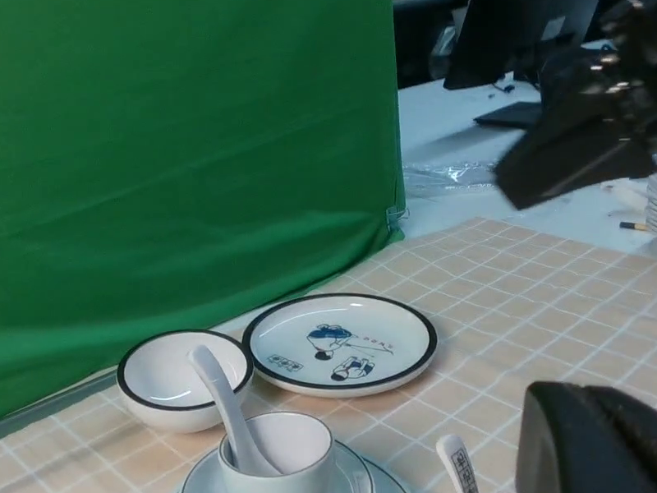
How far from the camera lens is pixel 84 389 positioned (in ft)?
2.268

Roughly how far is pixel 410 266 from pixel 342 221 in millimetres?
102

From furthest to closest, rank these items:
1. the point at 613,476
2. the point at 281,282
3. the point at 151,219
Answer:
the point at 281,282 → the point at 151,219 → the point at 613,476

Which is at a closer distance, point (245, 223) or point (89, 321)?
point (89, 321)

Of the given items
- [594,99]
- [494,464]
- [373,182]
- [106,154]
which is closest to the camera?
[594,99]

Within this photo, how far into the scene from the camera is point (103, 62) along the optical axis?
0.656 meters

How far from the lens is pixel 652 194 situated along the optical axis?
95.1 cm

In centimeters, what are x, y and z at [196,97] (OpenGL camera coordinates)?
(-13.1, 14.9, -73.3)

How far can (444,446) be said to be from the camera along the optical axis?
420 millimetres

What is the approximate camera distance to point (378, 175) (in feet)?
3.116

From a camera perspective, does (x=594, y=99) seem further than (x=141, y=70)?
No

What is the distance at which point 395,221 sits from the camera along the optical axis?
100.2cm

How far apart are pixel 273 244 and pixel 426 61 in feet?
12.108

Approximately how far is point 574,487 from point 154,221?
27.09 inches

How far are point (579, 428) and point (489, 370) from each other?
640 millimetres

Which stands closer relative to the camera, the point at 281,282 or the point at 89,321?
the point at 89,321

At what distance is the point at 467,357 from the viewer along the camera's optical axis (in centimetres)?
73.2

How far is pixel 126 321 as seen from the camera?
29.02 inches

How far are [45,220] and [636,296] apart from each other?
0.632 metres

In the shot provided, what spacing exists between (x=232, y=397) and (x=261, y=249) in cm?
36.7

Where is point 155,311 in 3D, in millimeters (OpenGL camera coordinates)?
(-178, -67, -758)

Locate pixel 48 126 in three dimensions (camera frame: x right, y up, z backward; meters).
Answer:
(-0.243, 0.105, -0.636)

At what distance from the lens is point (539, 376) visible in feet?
2.291
